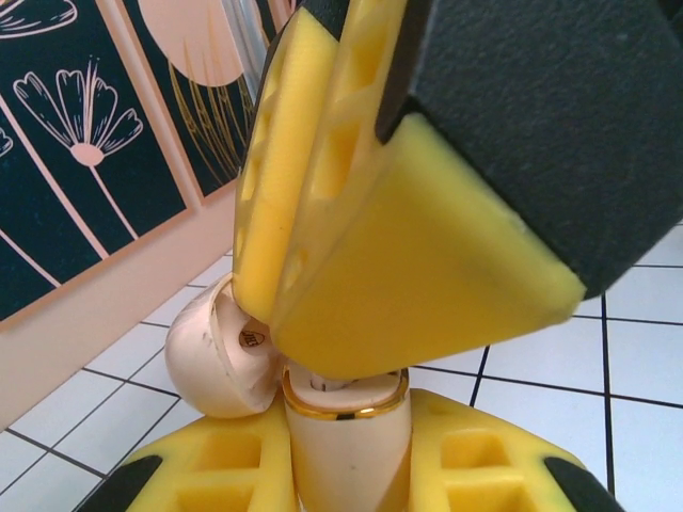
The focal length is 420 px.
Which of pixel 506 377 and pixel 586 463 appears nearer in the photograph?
pixel 586 463

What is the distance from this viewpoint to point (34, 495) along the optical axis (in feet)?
1.286

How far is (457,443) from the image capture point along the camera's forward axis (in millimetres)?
68

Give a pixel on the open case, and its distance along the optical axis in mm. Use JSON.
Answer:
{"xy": [344, 422], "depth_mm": 61}

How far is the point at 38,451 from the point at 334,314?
21.22 inches

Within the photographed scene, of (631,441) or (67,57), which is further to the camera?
(67,57)

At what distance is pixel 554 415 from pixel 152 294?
1.865 ft

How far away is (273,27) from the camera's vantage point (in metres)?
0.786

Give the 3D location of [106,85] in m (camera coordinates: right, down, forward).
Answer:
(-0.328, -0.242, 0.587)

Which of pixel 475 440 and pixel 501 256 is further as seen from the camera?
pixel 475 440

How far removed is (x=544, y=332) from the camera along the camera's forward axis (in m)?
0.413

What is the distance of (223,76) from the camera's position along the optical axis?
778 mm

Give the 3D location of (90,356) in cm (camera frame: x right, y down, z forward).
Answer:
(-34.1, 13.5, 57.3)

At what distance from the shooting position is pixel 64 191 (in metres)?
0.542

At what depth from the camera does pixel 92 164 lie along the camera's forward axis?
573 millimetres

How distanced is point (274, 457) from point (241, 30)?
0.881 meters

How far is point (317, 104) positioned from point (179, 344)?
5.0 cm

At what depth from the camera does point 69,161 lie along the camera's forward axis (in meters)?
0.548
